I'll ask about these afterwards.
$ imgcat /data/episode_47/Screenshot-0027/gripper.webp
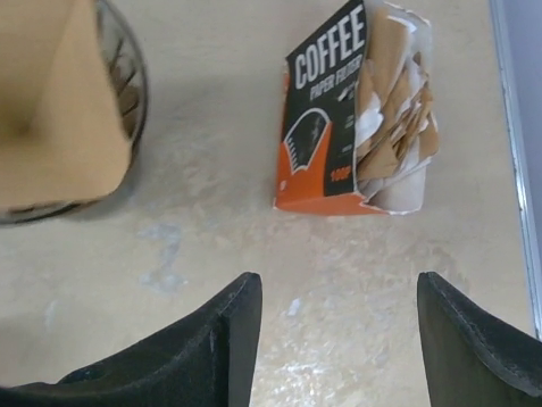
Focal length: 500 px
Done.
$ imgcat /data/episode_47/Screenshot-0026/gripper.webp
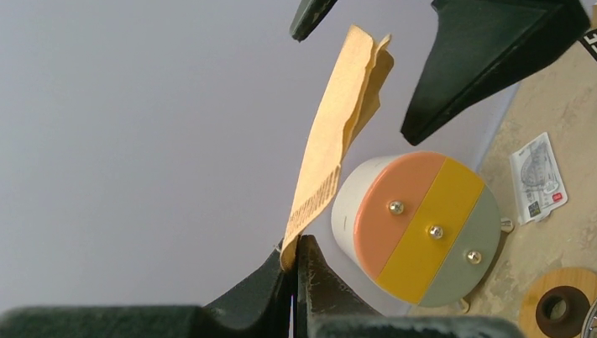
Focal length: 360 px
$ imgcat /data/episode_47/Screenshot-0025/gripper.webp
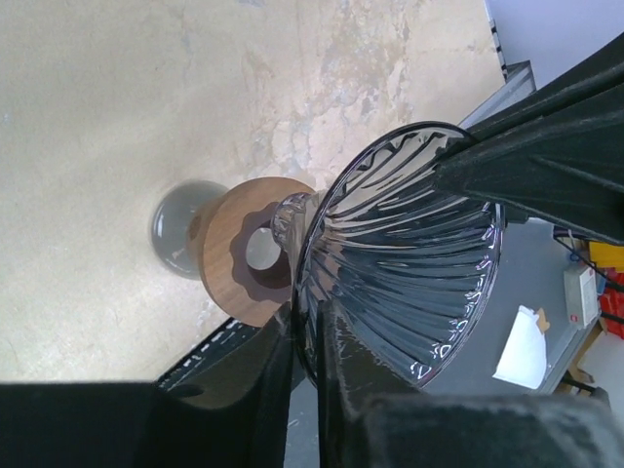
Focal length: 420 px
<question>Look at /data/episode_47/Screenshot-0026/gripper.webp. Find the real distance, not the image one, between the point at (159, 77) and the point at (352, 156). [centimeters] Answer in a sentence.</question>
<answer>They're about 38.6 centimetres apart.</answer>
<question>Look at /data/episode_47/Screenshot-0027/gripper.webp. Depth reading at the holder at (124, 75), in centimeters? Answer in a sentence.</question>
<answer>The camera is 20.7 centimetres from the holder at (124, 75).</answer>
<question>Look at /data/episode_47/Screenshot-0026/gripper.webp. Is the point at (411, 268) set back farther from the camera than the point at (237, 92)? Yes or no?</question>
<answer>no</answer>
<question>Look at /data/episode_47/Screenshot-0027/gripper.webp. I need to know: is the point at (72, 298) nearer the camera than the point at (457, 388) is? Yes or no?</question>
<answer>no</answer>
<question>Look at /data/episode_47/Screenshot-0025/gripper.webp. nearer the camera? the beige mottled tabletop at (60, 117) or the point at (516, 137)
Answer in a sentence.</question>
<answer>The point at (516, 137) is the nearer one.</answer>
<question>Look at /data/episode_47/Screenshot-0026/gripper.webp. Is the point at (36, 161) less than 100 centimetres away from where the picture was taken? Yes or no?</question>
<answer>yes</answer>
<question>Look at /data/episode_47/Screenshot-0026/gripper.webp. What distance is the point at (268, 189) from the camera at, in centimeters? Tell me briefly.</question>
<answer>68.5 centimetres from the camera.</answer>
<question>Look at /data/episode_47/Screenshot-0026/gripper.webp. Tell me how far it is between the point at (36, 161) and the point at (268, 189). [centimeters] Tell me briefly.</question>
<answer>Looks like 38.1 centimetres.</answer>
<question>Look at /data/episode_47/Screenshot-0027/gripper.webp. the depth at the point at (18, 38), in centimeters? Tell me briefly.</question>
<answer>Estimated at 21.6 centimetres.</answer>
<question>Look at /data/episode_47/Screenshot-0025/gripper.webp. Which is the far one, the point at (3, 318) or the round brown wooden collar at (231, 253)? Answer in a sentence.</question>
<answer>The point at (3, 318) is deeper.</answer>
